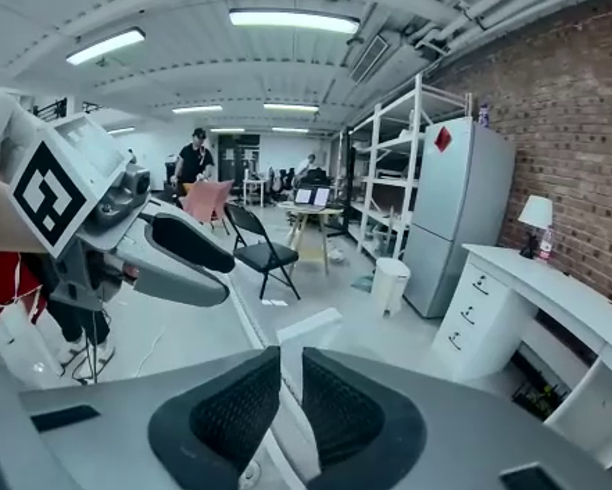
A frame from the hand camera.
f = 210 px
Point <271, 182> appears at a camera distance of 4.84 m.
Point <235, 175> appears at a camera distance of 4.87 m.
Point <186, 79> appears at a camera distance of 3.01 m.
Point <211, 77> appears at a camera distance of 3.06 m.
Point <461, 135> appears at a camera distance of 1.16 m.
Point <353, 167> appears at a camera distance of 3.14 m.
